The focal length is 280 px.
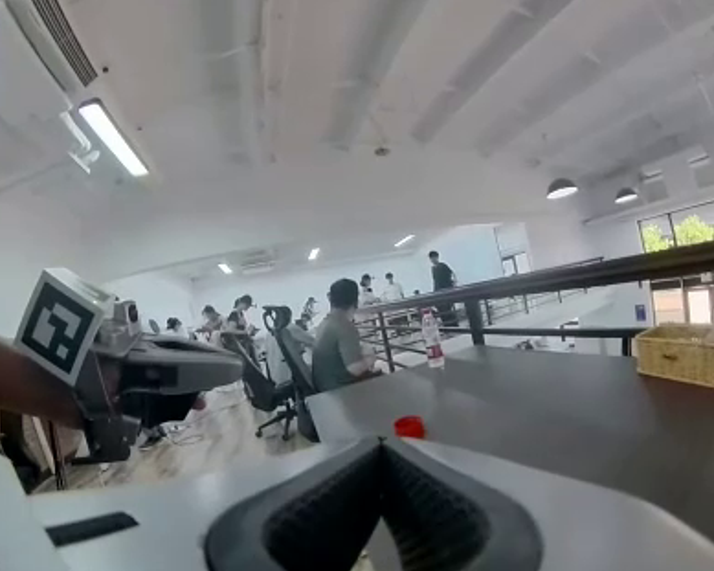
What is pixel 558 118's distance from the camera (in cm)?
367.1

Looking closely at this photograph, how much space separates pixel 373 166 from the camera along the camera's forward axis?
180.08 inches

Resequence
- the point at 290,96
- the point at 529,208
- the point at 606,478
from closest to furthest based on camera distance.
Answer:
the point at 606,478 → the point at 290,96 → the point at 529,208

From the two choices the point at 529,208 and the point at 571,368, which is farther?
the point at 529,208

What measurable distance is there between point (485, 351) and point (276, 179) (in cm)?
410.1

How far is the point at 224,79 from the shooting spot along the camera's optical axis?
8.210 feet

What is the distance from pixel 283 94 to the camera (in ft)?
9.694

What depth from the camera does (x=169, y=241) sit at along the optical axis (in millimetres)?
3701

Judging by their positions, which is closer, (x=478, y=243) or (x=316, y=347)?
(x=316, y=347)

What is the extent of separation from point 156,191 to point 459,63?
4576mm

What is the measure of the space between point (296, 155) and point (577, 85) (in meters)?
4.453

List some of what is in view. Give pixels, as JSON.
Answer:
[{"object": "wicker basket", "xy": [709, 360]}]

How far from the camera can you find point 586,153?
435.9 centimetres

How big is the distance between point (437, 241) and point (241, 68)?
4.430 metres

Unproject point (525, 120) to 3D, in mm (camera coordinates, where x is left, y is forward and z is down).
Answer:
(-2785, 3878, -2860)

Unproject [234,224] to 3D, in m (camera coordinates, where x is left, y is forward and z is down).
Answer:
(1.845, 3.999, -0.922)

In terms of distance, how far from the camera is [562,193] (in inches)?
150.06

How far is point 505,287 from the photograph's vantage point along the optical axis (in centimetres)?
113.7
